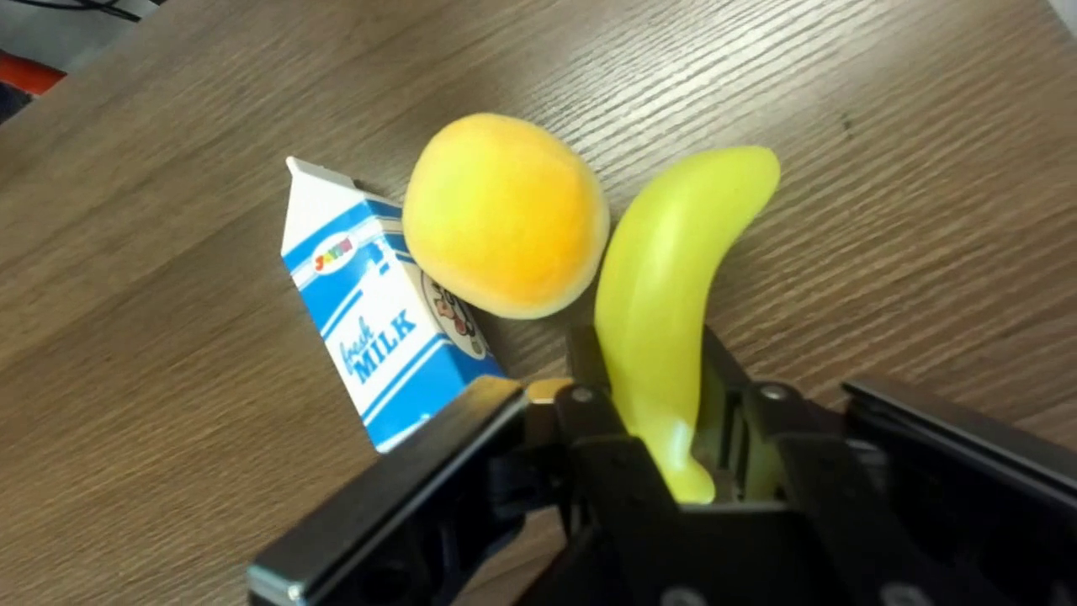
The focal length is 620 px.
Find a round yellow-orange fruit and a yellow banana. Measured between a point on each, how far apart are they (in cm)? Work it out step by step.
Round yellow-orange fruit: at (506, 211), depth: about 17.6 cm
Yellow banana: at (693, 209), depth: about 15.7 cm
Offset across the image: about 4.9 cm
Depth offset = 17.6 - 15.7 = 1.9 cm
Straight-line distance = sqrt(offset across the image^2 + depth offset^2) = sqrt(4.9^2 + 1.9^2) = 5.3 cm
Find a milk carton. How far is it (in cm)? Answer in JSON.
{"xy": [409, 352], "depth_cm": 19.9}
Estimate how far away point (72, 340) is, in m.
0.28
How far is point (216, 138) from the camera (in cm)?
27.0
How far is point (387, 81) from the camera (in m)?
0.25
